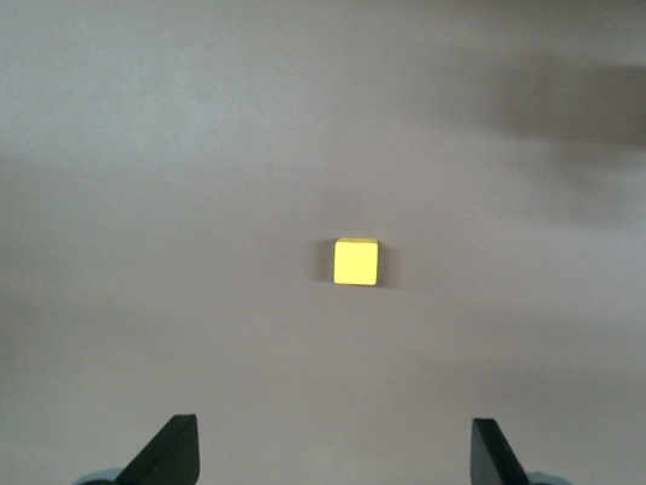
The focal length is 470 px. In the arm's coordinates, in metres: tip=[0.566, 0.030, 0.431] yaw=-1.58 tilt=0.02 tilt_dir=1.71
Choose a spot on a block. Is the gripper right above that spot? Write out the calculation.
Block: at (355, 262)
Where the gripper would land: (365, 272)
Error right in the image ≈ -0.011 m
Error up in the image ≈ 0.011 m
Image right, in the arm's axes = (cos(yaw), sin(yaw)) = (cos(-1.58), sin(-1.58)) = (-0.009, -1.000)
Image up, in the arm's axes = (-sin(yaw), cos(yaw)) = (1.000, -0.009)
Move = error right × image right + error up × image up = -0.011 × (-0.009, -1.000) + 0.011 × (1.000, -0.009) = (0.011, 0.011) m
New position = tip + move = (0.566, 0.030) + (0.011, 0.011) = (0.577, 0.041) m
Distance to move = √(0.011² + 0.011²) = 0.016 m
Lined up (within 0.02 m)? 0.016 < 0.02, so yes
